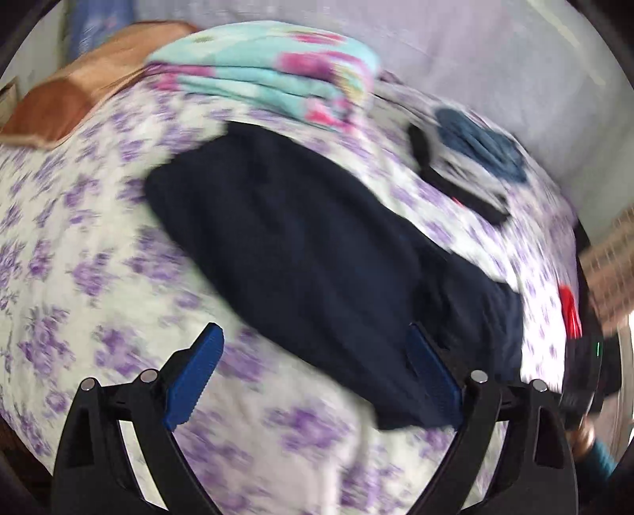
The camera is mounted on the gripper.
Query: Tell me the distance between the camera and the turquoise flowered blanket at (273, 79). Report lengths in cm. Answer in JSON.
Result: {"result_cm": 31.1}
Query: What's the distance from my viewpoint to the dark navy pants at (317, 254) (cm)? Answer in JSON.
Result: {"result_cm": 20.9}
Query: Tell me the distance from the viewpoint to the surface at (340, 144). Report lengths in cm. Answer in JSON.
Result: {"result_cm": 34.4}
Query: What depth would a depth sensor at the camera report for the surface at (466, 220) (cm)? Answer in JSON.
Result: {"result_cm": 38.6}
